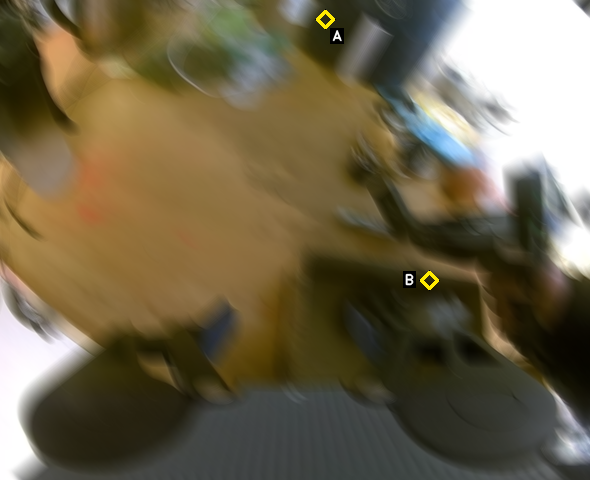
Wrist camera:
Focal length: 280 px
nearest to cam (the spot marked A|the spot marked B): the spot marked B
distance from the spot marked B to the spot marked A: 49.4 cm
